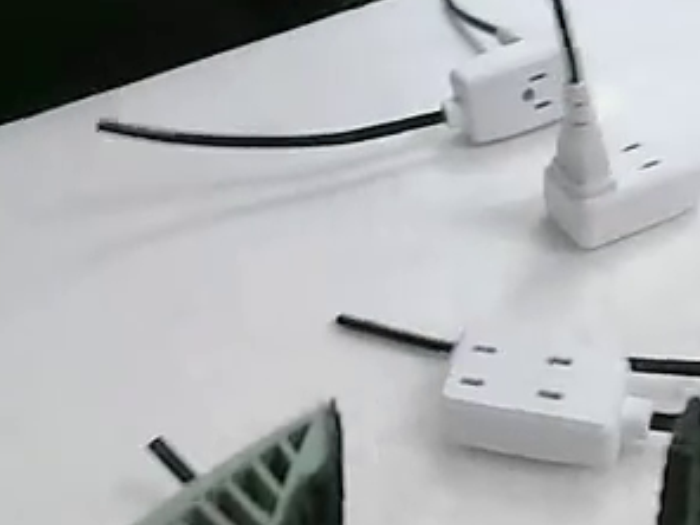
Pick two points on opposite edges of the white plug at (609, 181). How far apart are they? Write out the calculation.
True span ≈ 4.7 cm
Edges: (555, 151), (673, 216)
Apparent span = sqrt((673 - 555)^2 + (216 - 151)^2) = 135 px
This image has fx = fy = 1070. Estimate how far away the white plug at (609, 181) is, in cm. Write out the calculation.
Distance from the camera = focal length * true span / apparent span = 1070 * 4.7 / 135 = 37.3 cm
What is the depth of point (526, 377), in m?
0.29
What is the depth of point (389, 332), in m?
0.33
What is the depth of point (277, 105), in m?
0.46
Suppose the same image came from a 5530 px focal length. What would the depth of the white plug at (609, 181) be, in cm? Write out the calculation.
Distance from the camera = focal length * true span / apparent span = 5530 * 4.7 / 135 = 192.5 cm
